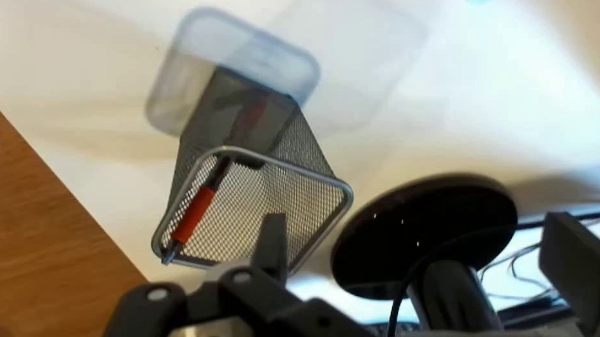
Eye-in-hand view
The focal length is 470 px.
- Which of the orange pen at (x=194, y=215) or the point at (x=481, y=51) is the shorter distance from the camera?
- When the orange pen at (x=194, y=215) and the point at (x=481, y=51) are compared by distance to the camera, the closer is the orange pen at (x=194, y=215).
- Estimate the true distance between the point at (x=212, y=321) and the orange pen at (x=194, y=215). Report lengths in centimetres.
- The direct distance between the point at (x=212, y=321) and the orange pen at (x=194, y=215) works out to 17.4 cm.
- Need the closer of the point at (x=45, y=271) and the point at (x=295, y=58) to the camera.
- Comparing the point at (x=45, y=271) with the point at (x=295, y=58), the nearer to the camera is the point at (x=295, y=58).
- Which of the point at (x=371, y=320) and the point at (x=212, y=321) is at the front, depth-wise?
- Out of the point at (x=371, y=320) and the point at (x=212, y=321), closest to the camera is the point at (x=212, y=321).
- Guess how far the point at (x=497, y=58) is from the lens. Report lengths in centimetres.
- The estimated depth of the point at (x=497, y=58) from the camera is 36.5 cm.
